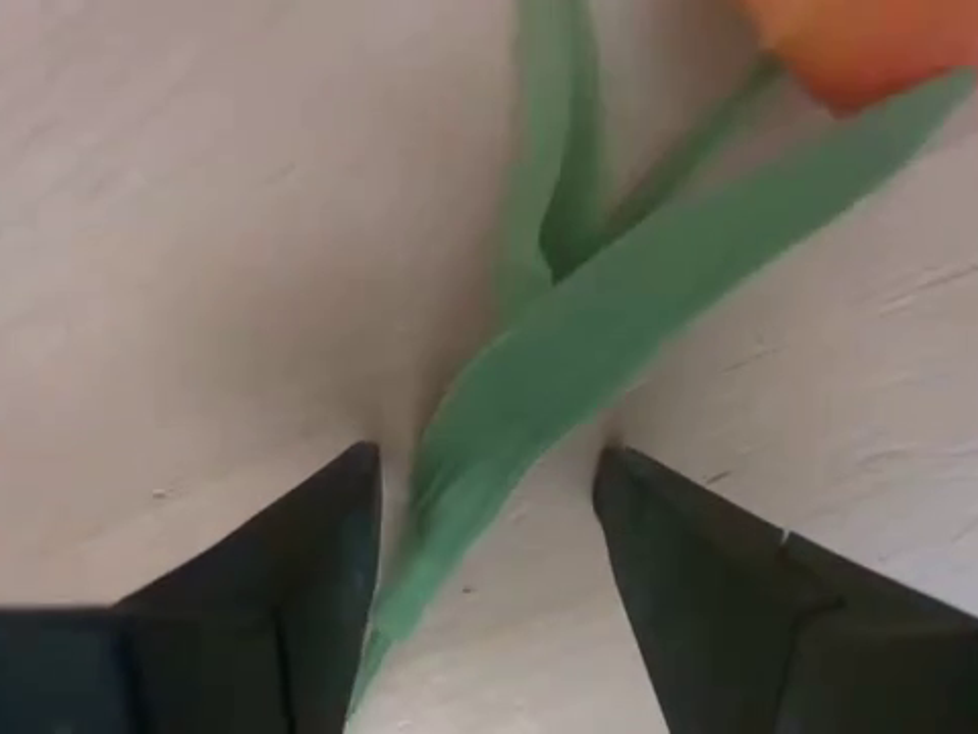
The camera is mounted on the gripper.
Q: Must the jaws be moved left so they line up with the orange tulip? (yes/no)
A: no
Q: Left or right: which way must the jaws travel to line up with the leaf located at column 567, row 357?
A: right
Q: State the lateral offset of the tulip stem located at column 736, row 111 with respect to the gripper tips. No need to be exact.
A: right 31mm
